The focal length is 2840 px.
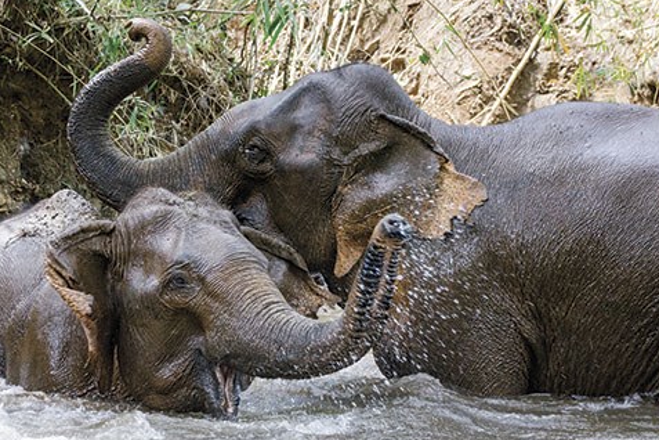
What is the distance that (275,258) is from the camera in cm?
1176

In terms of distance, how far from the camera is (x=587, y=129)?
41.4ft

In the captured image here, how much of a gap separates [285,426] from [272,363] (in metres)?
0.62

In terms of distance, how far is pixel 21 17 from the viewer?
20.5 meters

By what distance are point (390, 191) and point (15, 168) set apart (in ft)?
30.5

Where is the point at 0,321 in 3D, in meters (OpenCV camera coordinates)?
(-1.58, 0.49, 13.66)

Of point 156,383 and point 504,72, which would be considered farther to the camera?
point 504,72

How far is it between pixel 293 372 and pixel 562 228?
258 centimetres

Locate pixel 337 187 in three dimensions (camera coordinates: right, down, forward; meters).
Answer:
(0.04, -0.15, 12.73)

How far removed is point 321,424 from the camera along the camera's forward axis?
1083cm

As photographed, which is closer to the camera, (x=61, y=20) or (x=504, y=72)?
(x=61, y=20)

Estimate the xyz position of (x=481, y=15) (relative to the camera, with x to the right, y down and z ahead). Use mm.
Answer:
(1472, -1974, 27497)

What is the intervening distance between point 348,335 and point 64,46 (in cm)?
1181

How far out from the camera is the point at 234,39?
89.3ft

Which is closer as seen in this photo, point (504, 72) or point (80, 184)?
point (80, 184)

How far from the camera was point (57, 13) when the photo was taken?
20565 millimetres

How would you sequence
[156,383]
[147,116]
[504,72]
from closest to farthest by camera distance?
[156,383], [147,116], [504,72]

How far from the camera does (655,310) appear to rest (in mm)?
11909

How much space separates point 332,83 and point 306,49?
1361cm

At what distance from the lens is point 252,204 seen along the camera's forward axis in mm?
12802

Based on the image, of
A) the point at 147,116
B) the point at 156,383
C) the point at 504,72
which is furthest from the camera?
the point at 504,72

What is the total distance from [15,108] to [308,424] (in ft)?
36.6

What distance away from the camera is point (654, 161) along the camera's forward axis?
1208cm
